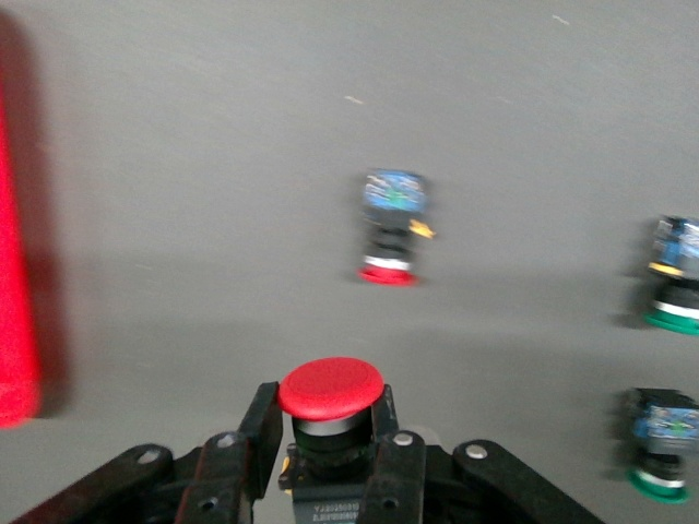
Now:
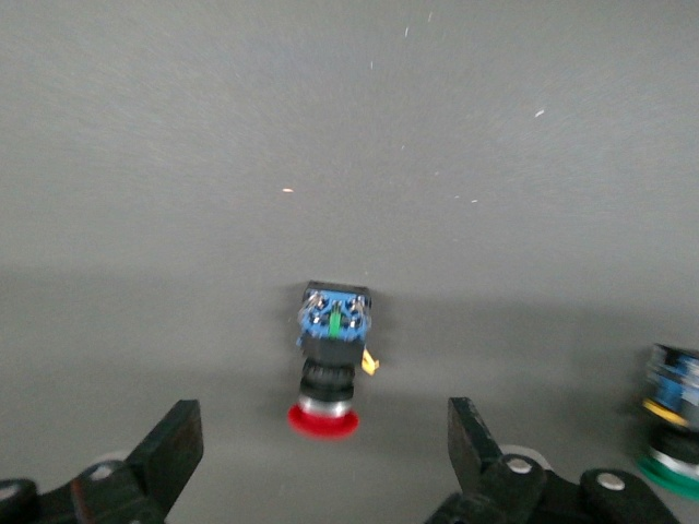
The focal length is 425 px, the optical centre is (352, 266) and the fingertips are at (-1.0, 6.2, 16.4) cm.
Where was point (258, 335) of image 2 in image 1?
[334, 217]
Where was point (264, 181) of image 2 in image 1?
[335, 92]
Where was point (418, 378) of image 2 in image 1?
[460, 246]
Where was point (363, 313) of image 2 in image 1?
[415, 190]
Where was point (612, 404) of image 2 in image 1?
[621, 269]
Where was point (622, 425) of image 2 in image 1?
[629, 286]
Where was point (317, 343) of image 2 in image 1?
[381, 212]
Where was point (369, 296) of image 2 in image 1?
[420, 181]
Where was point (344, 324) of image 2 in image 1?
[401, 198]
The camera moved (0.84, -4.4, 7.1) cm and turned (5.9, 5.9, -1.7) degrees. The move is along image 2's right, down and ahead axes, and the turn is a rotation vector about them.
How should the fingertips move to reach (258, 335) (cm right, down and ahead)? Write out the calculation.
In image 1: (334, 217)
Lens distortion: small
Without the rotation = (334, 217) rotated by (-5.9, -5.9, 1.7) degrees = (291, 260)
Disparity in y = 260 - 335 = -75 px
Pixels from centre = 260 - 266 = -6 px
Depth = (focal length · move down - pixels from centre · move ahead) / disparity = (425 · (-4.4) - (-6) · 7.1) / (-75) = (-1870 - (-42.6)) / (-75) = -1827.4 / (-75) = 24.4 cm
Right of the camera = (x - centre x) · depth / focal length = (258 - 352) · 24.4 / 425 = -5.4 cm
Down from the camera = (y - centre y) · depth / focal length = (335 - 266) · 24.4 / 425 = 4.0 cm
From the fingertips = (right, down, depth) - fingertips = (-5.4, 4.0, 24.4) - (-1.0, 6.2, 16.4) = (-4.4, -2.2, 8.0) cm
Between the fingers? no
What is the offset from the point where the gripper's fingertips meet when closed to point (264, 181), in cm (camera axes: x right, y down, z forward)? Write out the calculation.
In image 1: (335, 92)
Lens distortion: small
Without the rotation = (335, 92) rotated by (-5.9, -5.9, 1.7) degrees = (297, 139)
Disparity in y = 139 - 181 = -42 px
Pixels from centre = 139 - 266 = -127 px
Depth = (focal length · move down - pixels from centre · move ahead) / disparity = (425 · (-4.4) - (-127) · 7.1) / (-42) = (-1870 - (-901.7)) / (-42) = -968.3 / (-42) = 23.1 cm
Right of the camera = (x - centre x) · depth / focal length = (264 - 352) · 23.1 / 425 = -4.8 cm
Down from the camera = (y - centre y) · depth / focal length = (181 - 266) · 23.1 / 425 = -4.6 cm
From the fingertips = (right, down, depth) - fingertips = (-4.8, -4.6, 23.1) - (-1.0, 6.2, 16.4) = (-3.8, -10.8, 6.7) cm
Between the fingers? no
